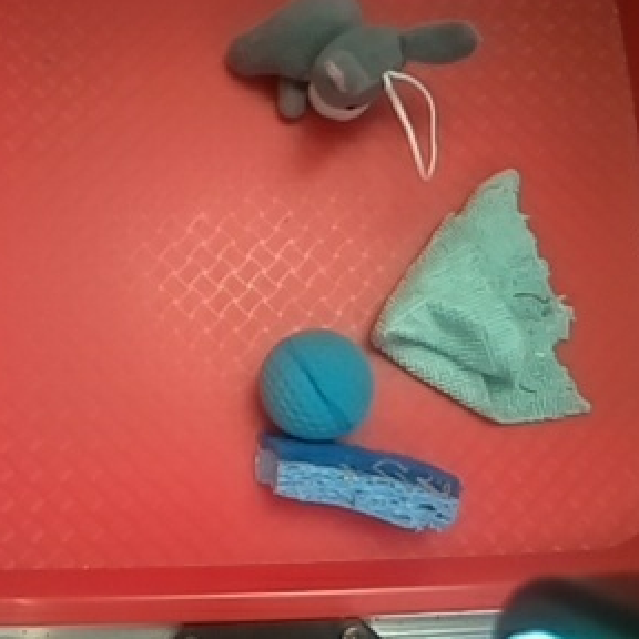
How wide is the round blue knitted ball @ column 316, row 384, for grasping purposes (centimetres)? Somewhere near 3.9 centimetres.
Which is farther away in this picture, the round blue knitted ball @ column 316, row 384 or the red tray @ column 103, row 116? It's the red tray.
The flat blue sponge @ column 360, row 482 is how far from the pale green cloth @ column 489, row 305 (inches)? I'd say 3.3 inches.
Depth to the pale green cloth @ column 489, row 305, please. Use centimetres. Close to 26.9 centimetres.
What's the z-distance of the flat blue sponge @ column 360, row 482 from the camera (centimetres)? Maybe 25.4 centimetres.
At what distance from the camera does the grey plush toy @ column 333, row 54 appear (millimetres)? That's 256 millimetres.
